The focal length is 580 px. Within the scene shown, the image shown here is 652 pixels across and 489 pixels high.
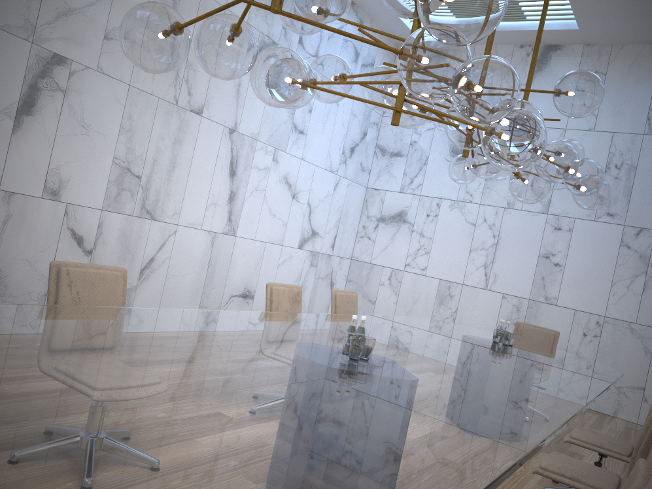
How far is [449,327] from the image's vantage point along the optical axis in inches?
230

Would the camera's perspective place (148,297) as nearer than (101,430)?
No

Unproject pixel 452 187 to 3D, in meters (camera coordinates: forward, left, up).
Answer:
(9.09, -1.98, 0.90)

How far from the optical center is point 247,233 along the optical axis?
7.52 m

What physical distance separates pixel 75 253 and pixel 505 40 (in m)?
6.82

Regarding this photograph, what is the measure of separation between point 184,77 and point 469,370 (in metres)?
4.46

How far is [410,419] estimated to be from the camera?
80.9 inches

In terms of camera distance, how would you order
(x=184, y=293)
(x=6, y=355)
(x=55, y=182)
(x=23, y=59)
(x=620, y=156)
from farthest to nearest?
(x=620, y=156) → (x=184, y=293) → (x=55, y=182) → (x=23, y=59) → (x=6, y=355)

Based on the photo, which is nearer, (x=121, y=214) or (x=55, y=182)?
(x=55, y=182)

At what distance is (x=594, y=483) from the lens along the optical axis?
303 cm

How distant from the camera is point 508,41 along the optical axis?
876cm

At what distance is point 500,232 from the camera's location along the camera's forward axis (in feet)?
28.2

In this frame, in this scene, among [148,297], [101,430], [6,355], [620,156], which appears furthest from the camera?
[620,156]

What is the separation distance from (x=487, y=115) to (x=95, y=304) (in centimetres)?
228

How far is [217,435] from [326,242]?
766 centimetres

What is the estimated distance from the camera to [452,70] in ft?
6.98

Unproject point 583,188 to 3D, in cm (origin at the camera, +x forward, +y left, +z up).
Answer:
(419, -187, 41)

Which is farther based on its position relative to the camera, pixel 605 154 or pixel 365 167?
pixel 365 167

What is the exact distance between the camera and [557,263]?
813cm

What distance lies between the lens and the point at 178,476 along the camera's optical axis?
1213 mm

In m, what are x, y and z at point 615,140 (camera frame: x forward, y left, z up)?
(7.92, -3.97, 1.43)

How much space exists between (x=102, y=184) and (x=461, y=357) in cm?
376

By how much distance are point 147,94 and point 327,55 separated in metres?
3.13
